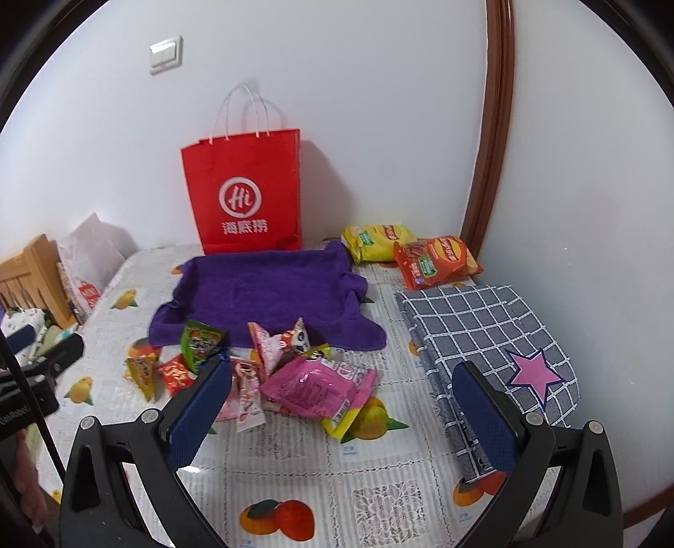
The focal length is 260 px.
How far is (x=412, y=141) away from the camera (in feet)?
1.756

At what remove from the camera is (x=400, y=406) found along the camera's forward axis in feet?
1.023

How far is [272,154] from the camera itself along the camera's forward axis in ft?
1.335

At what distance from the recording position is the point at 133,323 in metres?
0.378

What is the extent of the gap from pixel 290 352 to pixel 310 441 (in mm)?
117

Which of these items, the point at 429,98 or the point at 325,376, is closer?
the point at 325,376

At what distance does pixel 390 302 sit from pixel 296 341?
217mm

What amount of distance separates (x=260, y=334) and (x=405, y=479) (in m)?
0.255

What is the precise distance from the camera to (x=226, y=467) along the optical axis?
0.225 metres

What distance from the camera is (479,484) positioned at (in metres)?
0.213

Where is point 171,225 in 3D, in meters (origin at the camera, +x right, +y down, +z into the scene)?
(-0.456, -0.163, 0.568)

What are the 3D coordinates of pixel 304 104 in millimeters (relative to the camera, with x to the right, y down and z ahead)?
(-81, -393, 455)

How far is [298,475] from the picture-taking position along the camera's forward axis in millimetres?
231

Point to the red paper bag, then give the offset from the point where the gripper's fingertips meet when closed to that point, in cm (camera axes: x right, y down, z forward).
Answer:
(249,190), offset (-17.7, -21.8, 31.3)

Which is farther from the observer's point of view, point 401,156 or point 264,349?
point 401,156

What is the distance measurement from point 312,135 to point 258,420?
547 millimetres

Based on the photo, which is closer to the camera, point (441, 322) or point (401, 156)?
point (441, 322)

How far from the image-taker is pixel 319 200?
602 millimetres
